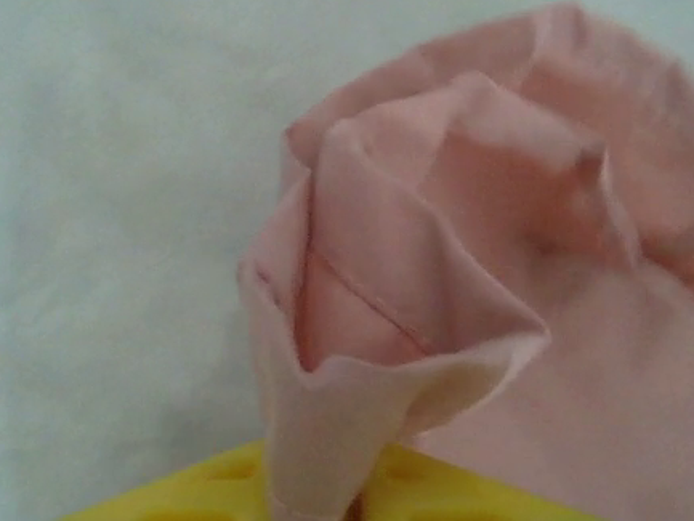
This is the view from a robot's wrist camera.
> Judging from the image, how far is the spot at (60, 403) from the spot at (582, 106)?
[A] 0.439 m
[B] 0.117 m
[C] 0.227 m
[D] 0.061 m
C
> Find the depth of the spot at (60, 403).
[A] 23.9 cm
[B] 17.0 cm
A
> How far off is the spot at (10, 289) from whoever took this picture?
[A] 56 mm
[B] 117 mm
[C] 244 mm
C
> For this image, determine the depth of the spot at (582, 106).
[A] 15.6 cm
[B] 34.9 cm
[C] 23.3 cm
C
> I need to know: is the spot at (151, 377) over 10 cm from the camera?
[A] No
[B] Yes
B
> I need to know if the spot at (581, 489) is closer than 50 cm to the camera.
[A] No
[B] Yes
B
